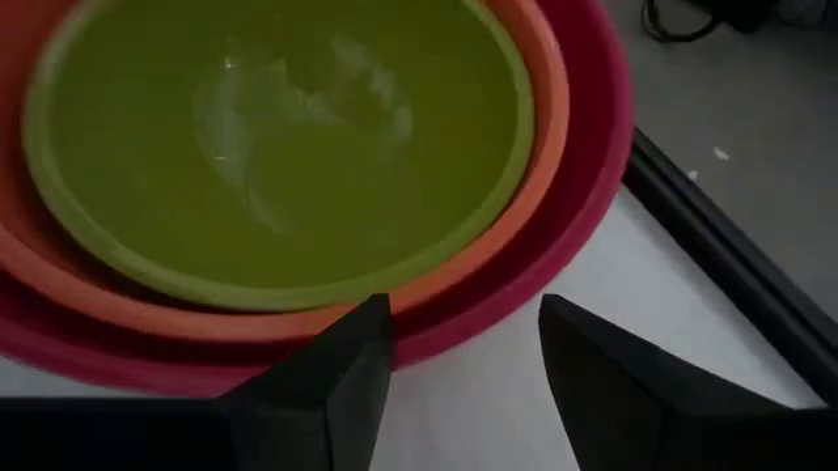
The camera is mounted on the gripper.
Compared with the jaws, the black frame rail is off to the right.
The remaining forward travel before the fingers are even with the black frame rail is 5.1 in.
